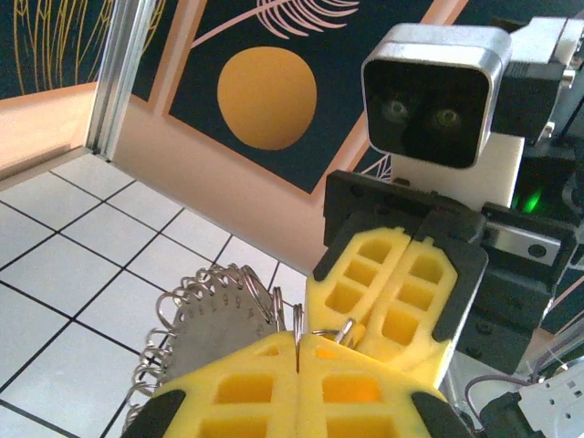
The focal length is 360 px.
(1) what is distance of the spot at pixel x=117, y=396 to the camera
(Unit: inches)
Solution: Approx. 14 inches
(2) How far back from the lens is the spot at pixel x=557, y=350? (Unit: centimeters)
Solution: Approx. 73 centimeters
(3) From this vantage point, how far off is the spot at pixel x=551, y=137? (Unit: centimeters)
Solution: Approx. 19 centimeters
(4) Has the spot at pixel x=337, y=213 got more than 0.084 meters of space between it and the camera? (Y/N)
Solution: Y
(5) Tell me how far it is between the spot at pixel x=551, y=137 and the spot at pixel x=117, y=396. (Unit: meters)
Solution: Approx. 0.43 meters
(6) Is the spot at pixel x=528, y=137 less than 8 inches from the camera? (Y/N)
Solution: Y
